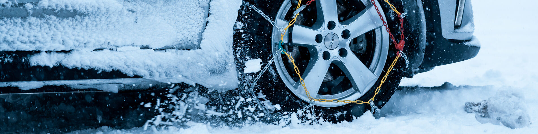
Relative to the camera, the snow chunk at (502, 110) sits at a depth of 146 centimeters.
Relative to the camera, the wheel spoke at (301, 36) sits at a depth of 125 centimeters.
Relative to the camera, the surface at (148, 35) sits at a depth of 97 centimeters.
